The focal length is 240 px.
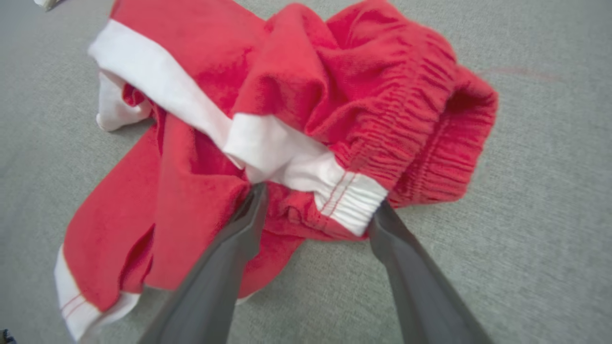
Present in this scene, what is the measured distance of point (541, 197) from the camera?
110 mm

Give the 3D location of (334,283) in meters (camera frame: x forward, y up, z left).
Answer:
(0.108, -0.052, -0.013)

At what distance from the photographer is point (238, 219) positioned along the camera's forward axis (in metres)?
0.085

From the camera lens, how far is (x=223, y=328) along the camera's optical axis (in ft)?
0.207

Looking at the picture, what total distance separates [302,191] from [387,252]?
39 mm

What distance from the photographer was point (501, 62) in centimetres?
15.1

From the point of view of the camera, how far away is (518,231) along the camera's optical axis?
10.5 cm

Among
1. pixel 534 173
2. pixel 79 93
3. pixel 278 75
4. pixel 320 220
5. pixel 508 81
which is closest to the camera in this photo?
pixel 278 75

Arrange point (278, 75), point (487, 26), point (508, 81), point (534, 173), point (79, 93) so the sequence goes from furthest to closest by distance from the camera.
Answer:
point (79, 93) → point (487, 26) → point (508, 81) → point (534, 173) → point (278, 75)

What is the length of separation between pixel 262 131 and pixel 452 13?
201 millimetres

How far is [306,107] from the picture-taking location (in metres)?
0.080

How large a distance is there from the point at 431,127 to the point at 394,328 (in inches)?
3.28

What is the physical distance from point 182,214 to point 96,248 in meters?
0.063

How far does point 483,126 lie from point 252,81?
0.266 ft

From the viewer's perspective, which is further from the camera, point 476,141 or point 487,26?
point 487,26

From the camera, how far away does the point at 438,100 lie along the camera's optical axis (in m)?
0.072

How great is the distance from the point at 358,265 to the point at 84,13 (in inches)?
17.04

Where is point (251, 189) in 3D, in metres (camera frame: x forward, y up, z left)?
(0.096, -0.008, 0.022)

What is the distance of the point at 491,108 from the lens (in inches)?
3.12

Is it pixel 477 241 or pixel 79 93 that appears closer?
pixel 477 241

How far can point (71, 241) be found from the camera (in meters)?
0.113

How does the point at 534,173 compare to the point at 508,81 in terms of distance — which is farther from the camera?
the point at 508,81

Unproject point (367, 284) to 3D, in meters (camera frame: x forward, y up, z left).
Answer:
(0.105, -0.051, -0.028)
